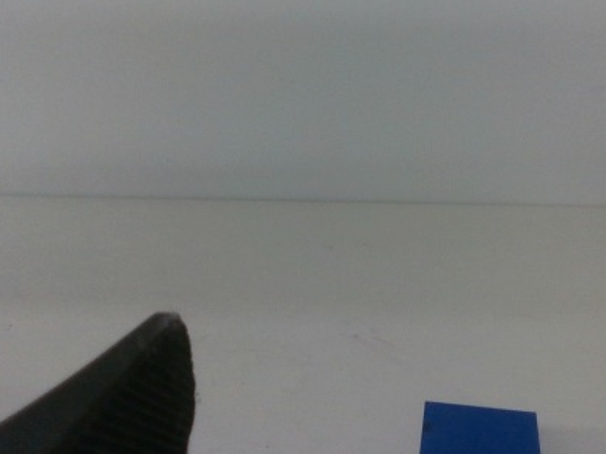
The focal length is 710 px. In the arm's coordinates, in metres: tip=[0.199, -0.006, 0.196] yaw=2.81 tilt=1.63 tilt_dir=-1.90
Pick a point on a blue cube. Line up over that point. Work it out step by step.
Blue cube: at (481, 428)
Spot straight below the gripper: below the image
Offset right in the image ≈ 0.043 m
Offset up in the image ≈ 0.177 m
Image right, in the arm's axes = (cos(yaw), sin(yaw)) = (cos(2.81), sin(2.81)) = (-0.946, 0.326)
Image up, in the arm's axes = (-sin(yaw), cos(yaw)) = (-0.326, -0.946)
Move = offset right × image right + offset up × image up = 0.043 × (-0.946, 0.326) + 0.177 × (-0.326, -0.946) = (-0.098, -0.153) m
New position = tip + move = (0.199, -0.006) + (-0.098, -0.153) = (0.101, -0.159) m
Distance to move = √((-0.098)² + (-0.153)²) = 0.182 m
Lined up before the move (within 0.02 m)? 0.182 ≥ 0.02, so no
